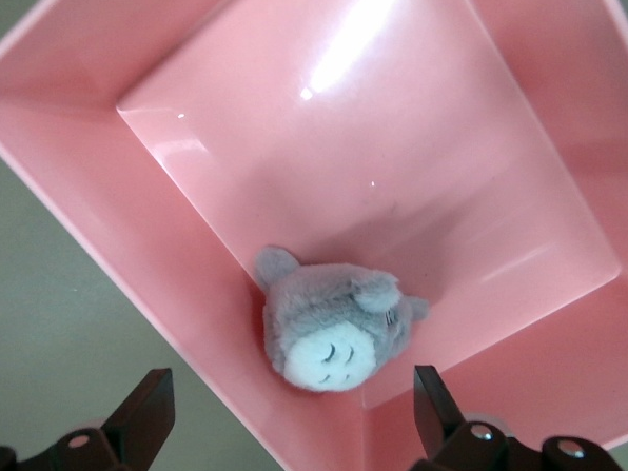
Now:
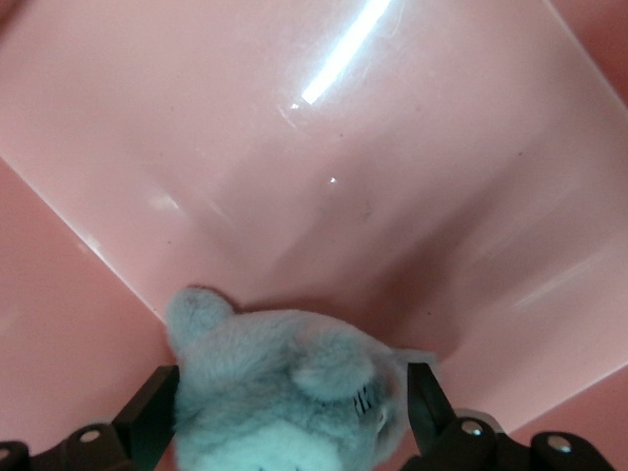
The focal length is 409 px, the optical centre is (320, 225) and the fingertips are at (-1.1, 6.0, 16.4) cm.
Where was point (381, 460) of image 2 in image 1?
[393, 356]
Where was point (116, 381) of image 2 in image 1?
[228, 302]
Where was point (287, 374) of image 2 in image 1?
[351, 296]
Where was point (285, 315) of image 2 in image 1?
[343, 265]
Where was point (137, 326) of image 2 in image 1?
[231, 270]
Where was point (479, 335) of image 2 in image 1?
[456, 291]
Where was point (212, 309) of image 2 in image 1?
[289, 261]
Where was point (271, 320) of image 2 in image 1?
[336, 268]
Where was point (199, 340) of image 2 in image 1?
[288, 277]
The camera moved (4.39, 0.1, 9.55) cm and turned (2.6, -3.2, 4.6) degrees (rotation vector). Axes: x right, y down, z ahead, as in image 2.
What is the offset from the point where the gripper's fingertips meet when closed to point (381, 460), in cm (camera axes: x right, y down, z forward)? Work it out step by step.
Same point in image 1: (393, 356)
Lens distortion: small
Corrected for the turn = (393, 356) rotated by (-2.6, 3.2, -4.6) degrees = (430, 371)
Disparity in y = 371 − 460 = -89 px
Pixels from centre = 371 − 225 = 146 px
Depth = (focal length × move down − pixels from centre × move ahead) ÷ disparity = (409 × 0.1 − 146 × 9.55) ÷ (-89) = (40.9 − 1394.3) ÷ (-89) = -1353.4 ÷ (-89) = 15.2 cm
Right of the camera ≈ 2.3 cm
Down from the camera ≈ 8.9 cm
Offset = (right, down, depth) − fingertips = (2.3, 8.9, 15.2) − (-1.1, 6.0, 16.4) = (3.4, 2.9, -1.2) cm
Between the fingers? no
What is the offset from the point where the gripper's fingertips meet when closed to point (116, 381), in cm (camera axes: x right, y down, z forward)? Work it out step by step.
Same point in image 1: (228, 302)
Lens distortion: small
Corrected for the turn = (228, 302) rotated by (-2.6, 3.2, -4.6) degrees = (258, 327)
Disparity in x = 258 − 116 = 142 px
Pixels from centre = 258 − 320 = -62 px
Depth = (focal length × move right − pixels from centre × move ahead) ÷ disparity = (409 × 4.39 − (-62) × 9.55) ÷ 142 = (1795.51 − (-592.1)) ÷ 142 = 2387.61 ÷ 142 = 16.8 cm
Right of the camera ≈ -8.5 cm
Down from the camera ≈ 6.5 cm
Offset = (right, down, depth) − fingertips = (-8.5, 6.5, 16.8) − (-1.1, 6.0, 16.4) = (-7.4, 0.5, 0.4) cm
Between the fingers? no
